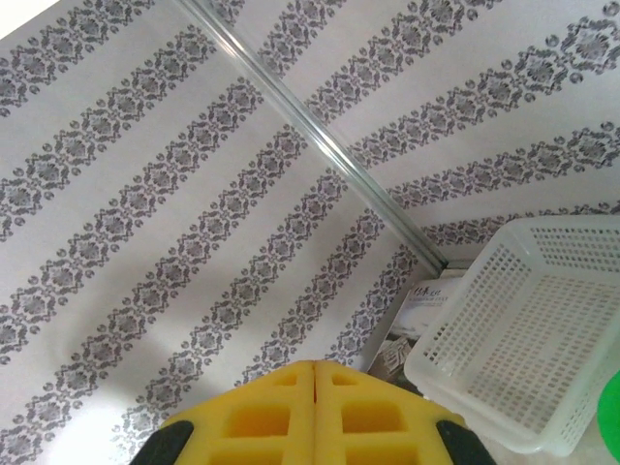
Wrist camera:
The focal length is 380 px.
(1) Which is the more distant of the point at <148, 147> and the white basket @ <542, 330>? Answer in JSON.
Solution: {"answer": "point at <148, 147>"}
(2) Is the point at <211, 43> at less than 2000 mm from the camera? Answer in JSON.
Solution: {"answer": true}
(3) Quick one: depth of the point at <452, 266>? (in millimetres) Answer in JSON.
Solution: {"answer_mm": 929}
